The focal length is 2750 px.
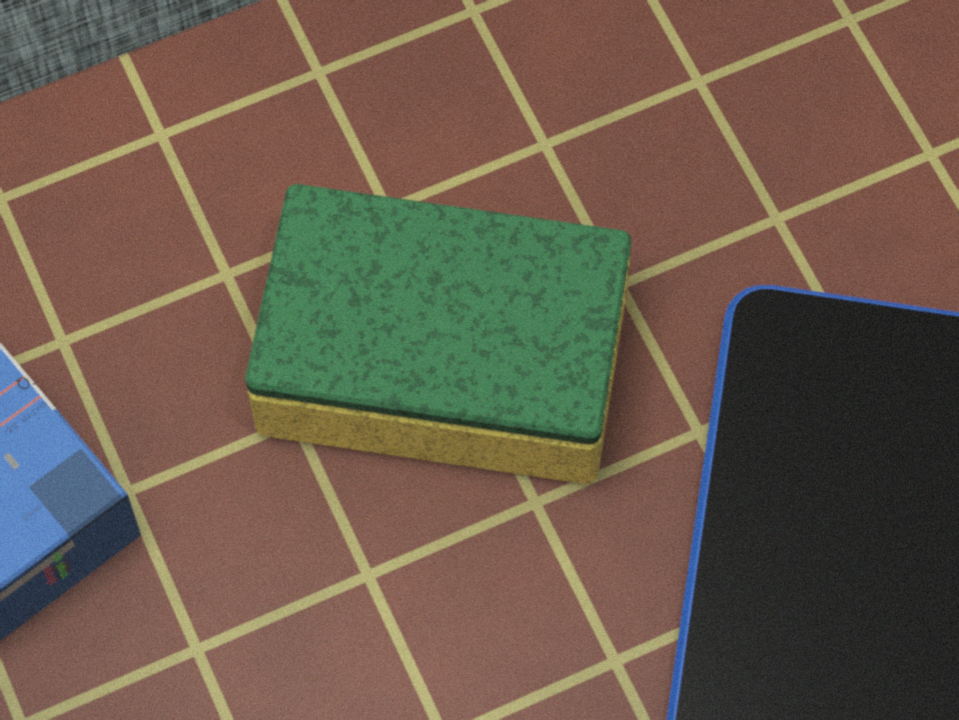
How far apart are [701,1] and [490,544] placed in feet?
0.539

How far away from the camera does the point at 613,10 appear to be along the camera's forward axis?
0.732 m

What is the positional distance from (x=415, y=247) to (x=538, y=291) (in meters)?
0.032

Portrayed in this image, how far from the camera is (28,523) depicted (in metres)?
0.642

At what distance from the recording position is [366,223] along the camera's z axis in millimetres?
670

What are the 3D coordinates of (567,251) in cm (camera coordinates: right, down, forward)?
(2.1, -2.6, 66.6)

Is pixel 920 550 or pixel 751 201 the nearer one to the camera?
pixel 920 550

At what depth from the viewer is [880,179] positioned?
0.710m

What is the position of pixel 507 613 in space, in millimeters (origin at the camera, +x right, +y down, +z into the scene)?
(7, 61, 661)

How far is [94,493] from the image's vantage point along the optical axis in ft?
2.115

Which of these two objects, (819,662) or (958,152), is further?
(958,152)

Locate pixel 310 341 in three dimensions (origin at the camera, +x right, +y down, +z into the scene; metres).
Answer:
(-0.041, -0.004, 0.657)

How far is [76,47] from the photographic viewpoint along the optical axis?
3.392 ft

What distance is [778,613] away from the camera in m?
0.652

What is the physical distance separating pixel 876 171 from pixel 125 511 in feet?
0.700

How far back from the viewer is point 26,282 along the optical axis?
0.700 metres

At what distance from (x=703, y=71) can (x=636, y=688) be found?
171mm

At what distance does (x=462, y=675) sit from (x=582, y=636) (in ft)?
0.100

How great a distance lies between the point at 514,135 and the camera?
71.6 centimetres

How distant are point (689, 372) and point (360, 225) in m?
0.091
